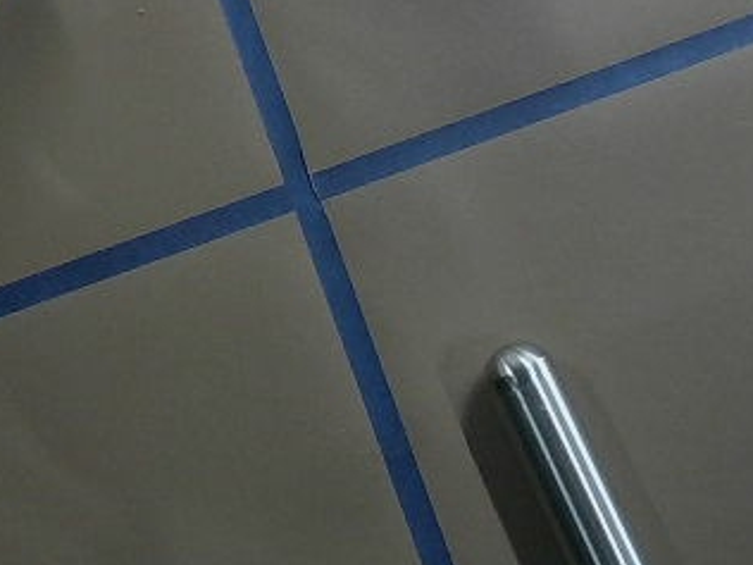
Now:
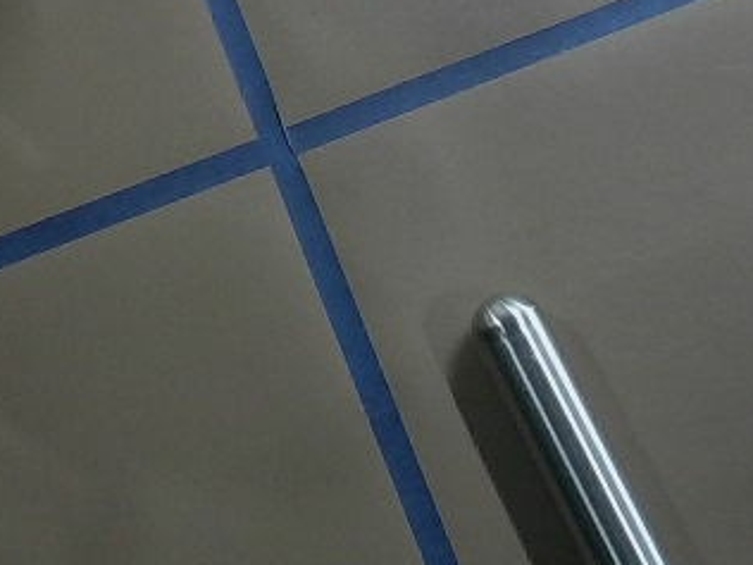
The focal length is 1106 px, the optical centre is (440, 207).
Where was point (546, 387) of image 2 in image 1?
[554, 434]
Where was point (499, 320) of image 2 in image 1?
[511, 370]
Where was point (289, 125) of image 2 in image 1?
[314, 171]
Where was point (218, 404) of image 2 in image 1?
[240, 439]
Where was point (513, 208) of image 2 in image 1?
[528, 258]
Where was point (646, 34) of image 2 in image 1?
[664, 90]
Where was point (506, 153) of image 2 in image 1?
[523, 204]
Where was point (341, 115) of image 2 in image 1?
[365, 163]
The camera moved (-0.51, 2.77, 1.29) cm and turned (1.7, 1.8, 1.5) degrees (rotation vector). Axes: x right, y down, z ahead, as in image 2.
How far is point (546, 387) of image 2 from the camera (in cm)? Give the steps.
Same point in image 1: (554, 434)
Lens distortion: small
Corrected for the turn = (554, 434) rotated by (-1.7, -1.8, -1.5) degrees = (526, 465)
Shift in y = 465 - 387 = 78 px
Pixels from centre = 465 - 207 = 258 px
Depth = (focal length * move down - pixels from centre * move ahead) / shift = (1106 * 2.77 - 258 * 1.29) / 78 = (3063.62 - 332.82) / 78 = 2730.8 / 78 = 35.0 cm
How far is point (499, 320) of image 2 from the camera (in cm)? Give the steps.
Same point in image 1: (511, 370)
Lens distortion: small
Corrected for the turn = (511, 370) rotated by (-1.7, -1.8, -1.5) degrees = (481, 402)
Shift in y = 402 - 320 = 82 px
Pixels from centre = 402 - 207 = 195 px
Depth = (focal length * move down - pixels from centre * move ahead) / shift = (1106 * 2.77 - 195 * 1.29) / 82 = (3063.62 - 251.55) / 82 = 2812.07 / 82 = 34.3 cm
